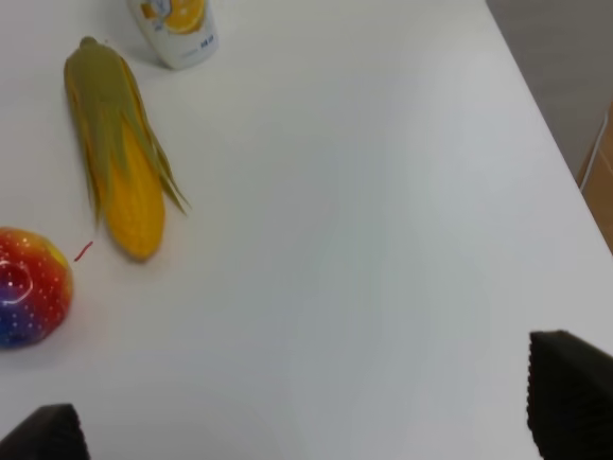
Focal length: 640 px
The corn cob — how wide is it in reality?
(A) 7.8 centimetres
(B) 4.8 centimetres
(B) 4.8 centimetres
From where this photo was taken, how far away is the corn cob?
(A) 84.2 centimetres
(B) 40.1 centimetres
(B) 40.1 centimetres
